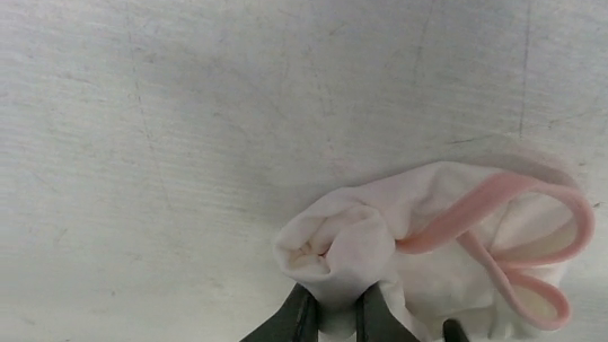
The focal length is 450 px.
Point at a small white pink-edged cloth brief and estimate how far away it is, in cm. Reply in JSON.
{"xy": [414, 233], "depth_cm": 15.1}
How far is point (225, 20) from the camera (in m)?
0.087
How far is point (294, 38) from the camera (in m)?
0.091
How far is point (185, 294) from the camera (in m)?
0.178
